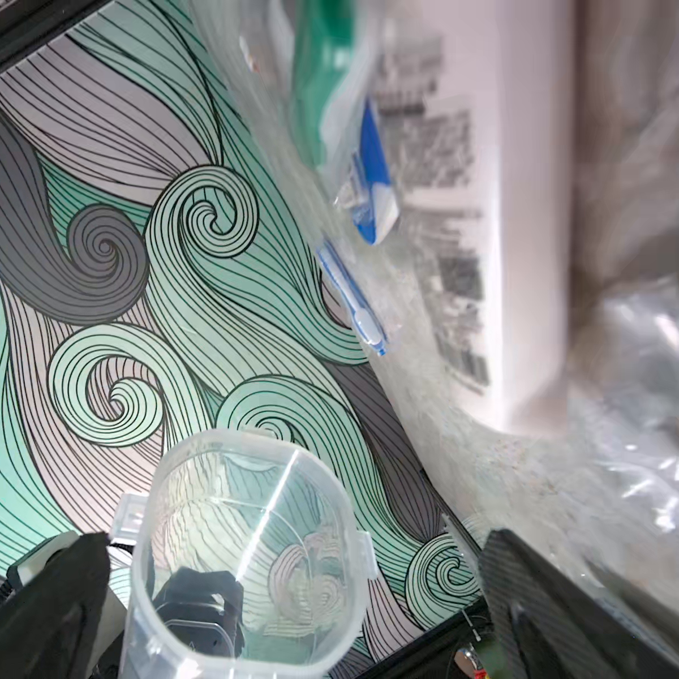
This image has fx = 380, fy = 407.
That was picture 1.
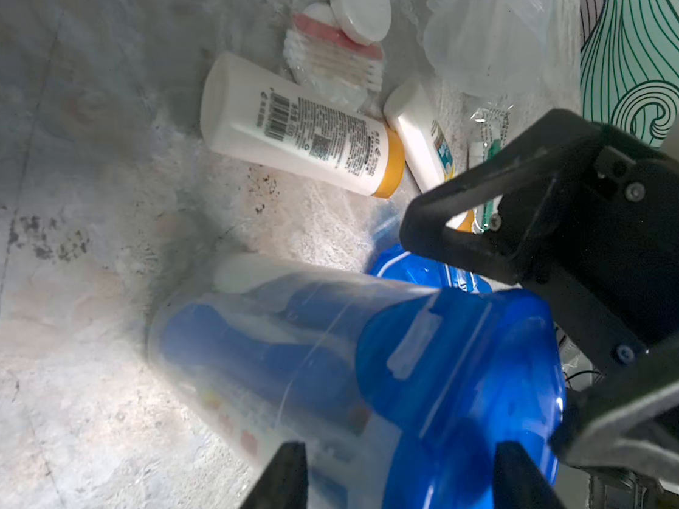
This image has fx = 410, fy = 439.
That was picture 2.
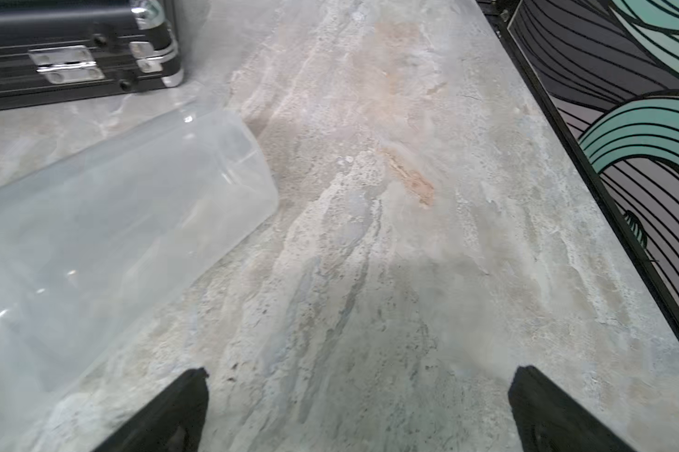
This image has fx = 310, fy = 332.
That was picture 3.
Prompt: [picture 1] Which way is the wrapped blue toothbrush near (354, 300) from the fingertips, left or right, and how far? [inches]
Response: right: 2.2 inches

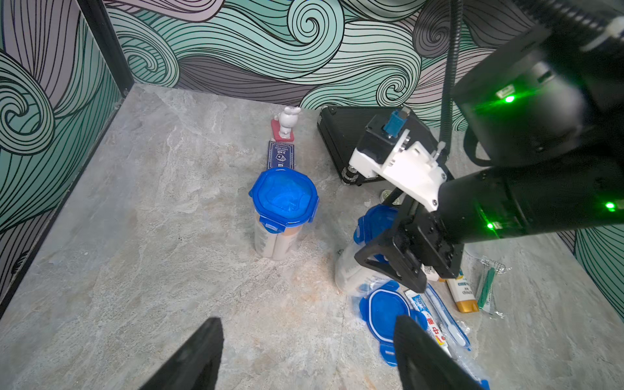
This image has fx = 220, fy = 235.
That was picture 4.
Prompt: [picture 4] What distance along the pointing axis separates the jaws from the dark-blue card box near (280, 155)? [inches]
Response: 16.1 inches

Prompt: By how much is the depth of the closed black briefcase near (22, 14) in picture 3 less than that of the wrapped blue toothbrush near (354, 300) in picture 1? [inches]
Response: 5.5 inches

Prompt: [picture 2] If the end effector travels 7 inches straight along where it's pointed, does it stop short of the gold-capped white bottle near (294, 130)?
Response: no

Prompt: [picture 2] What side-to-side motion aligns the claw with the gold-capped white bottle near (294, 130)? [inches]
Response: left: 1.9 inches

